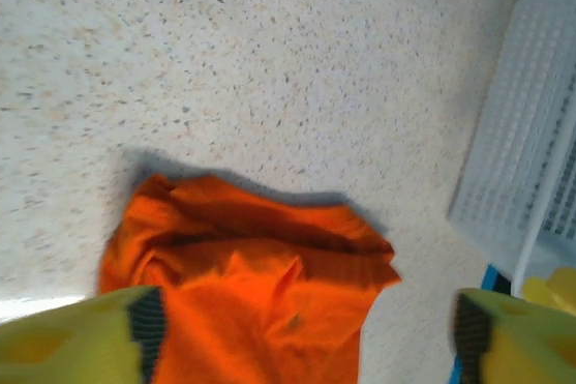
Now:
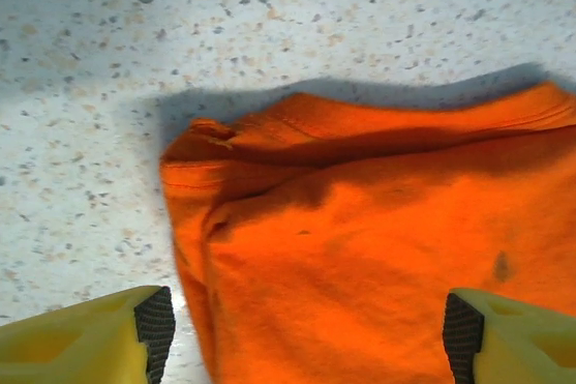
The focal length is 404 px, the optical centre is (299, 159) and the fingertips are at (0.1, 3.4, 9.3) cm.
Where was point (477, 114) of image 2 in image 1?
[302, 213]
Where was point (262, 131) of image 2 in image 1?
[188, 191]
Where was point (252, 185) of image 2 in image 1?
[181, 226]
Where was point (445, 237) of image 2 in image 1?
[275, 296]
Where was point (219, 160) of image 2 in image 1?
[165, 202]
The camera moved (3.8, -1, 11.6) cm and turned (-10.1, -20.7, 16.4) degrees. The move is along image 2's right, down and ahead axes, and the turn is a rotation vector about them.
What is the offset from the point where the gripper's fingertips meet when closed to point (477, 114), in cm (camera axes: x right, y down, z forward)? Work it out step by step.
Same point in image 1: (302, 213)
Lens distortion: small
Without the rotation = (302, 213) rotated by (10.1, 20.7, -16.4) degrees = (459, 118)
Parallax in x = 459 - 477 = -18 px
Pixels from centre = 459 - 299 = 160 px
Depth = (focal length · move right - pixels from centre · move ahead) / parallax = (404 · 3.8 - 160 · 11.6) / (-18) = (1535.2 - 1856) / (-18) = -320.8 / (-18) = 17.8 cm
Right of the camera = (x - centre x) · depth / focal length = (477 - 299) · 17.8 / 404 = 7.8 cm
Down from the camera = (y - centre y) · depth / focal length = (114 - 159) · 17.8 / 404 = -2.0 cm
From the fingertips = (right, down, depth) - fingertips = (7.8, -2.0, 17.8) - (0.1, 3.4, 9.3) = (7.7, -5.4, 8.5) cm
Would closing now pinch that exact spot? no
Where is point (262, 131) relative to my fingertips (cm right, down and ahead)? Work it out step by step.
Same point in image 1: (188, 191)
Lens distortion: small
Without the rotation = (188, 191) rotated by (10.1, 20.7, -16.4) degrees = (338, 128)
Parallax in x = 338 - 262 = 76 px
Pixels from centre = 338 - 299 = 39 px
Depth = (focal length · move right - pixels from centre · move ahead) / parallax = (404 · 3.8 - 39 · 11.6) / 76 = (1535.2 - 452.4) / 76 = 1082.8 / 76 = 14.2 cm
Right of the camera = (x - centre x) · depth / focal length = (262 - 299) · 14.2 / 404 = -1.3 cm
Down from the camera = (y - centre y) · depth / focal length = (131 - 159) · 14.2 / 404 = -1.0 cm
From the fingertips = (right, down, depth) - fingertips = (-1.3, -1.0, 14.2) - (0.1, 3.4, 9.3) = (-1.4, -4.4, 4.9) cm
Would closing now pinch that exact spot? no
